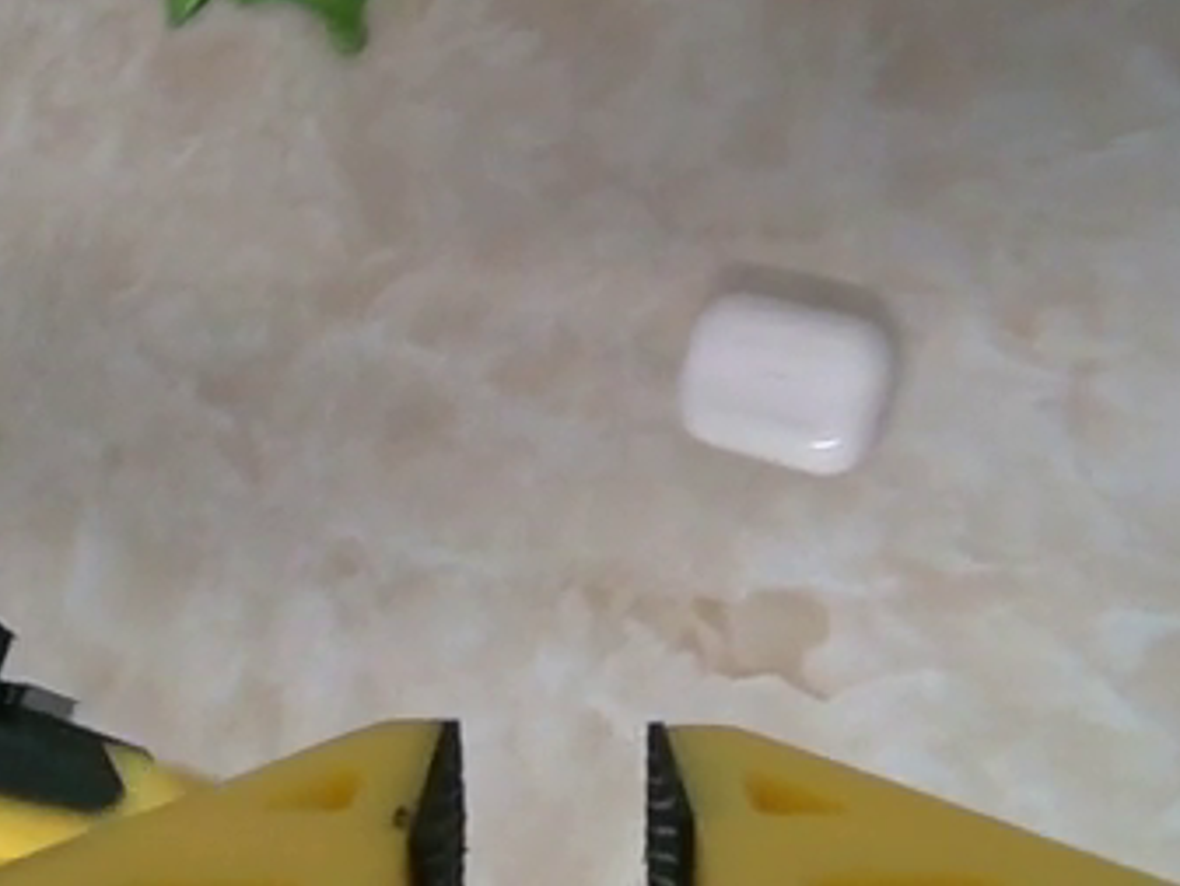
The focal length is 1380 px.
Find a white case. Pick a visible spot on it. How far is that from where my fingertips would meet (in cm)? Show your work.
Where the fingertips would meet: at (559, 791), depth: about 9.3 cm
White case: at (789, 376), depth: about 37.6 cm
Forward = object depth - fingertip depth = 37.6 - 9.3 = 28.3 cm
Right of the fingertips: about 6.5 cm
Down from the fingertips: about -0.6 cm
Straight-line distance = sqrt(forward^2 + right^2 + down^2) = sqrt(28.3^2 + 6.5^2 + (-0.6)^2) = 29.0 cm
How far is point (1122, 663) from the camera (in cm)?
33.3
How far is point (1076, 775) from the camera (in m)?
0.331
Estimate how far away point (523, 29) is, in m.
0.487
